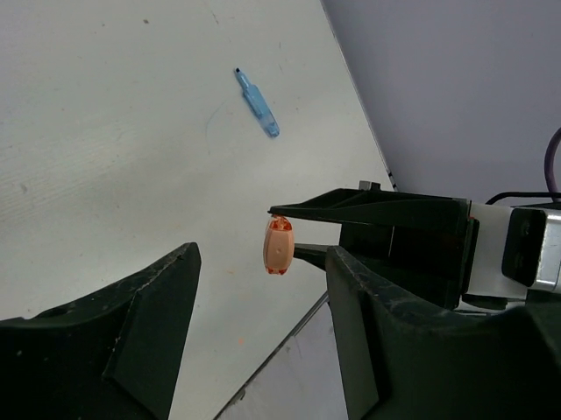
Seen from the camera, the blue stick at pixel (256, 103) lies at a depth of 52.1 centimeters.
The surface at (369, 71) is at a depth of 73.4 centimeters.
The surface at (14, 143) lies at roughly 33.1 centimeters from the camera.
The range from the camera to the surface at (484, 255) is 21.4 centimeters.
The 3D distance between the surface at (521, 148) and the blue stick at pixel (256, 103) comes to 50.1 centimeters.
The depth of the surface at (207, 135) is 47.3 centimeters.
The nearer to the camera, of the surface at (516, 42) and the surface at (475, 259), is the surface at (475, 259).
